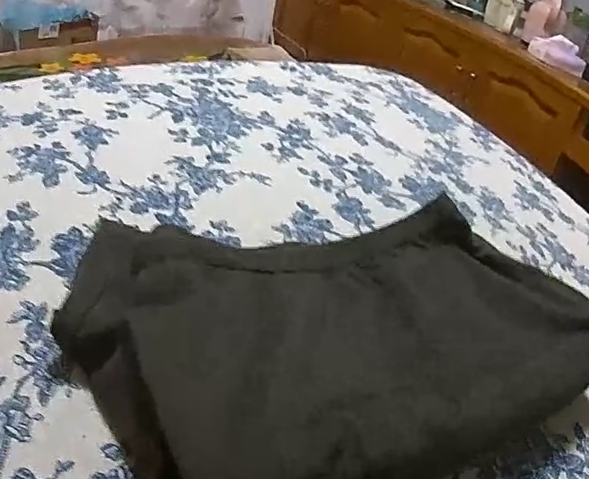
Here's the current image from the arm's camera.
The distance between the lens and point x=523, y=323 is 21 cm.
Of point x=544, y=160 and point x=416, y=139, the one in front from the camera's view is point x=416, y=139.
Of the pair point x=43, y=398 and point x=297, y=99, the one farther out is point x=297, y=99.
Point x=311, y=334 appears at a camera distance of 16 cm.
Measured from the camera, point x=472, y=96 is 149 cm away.
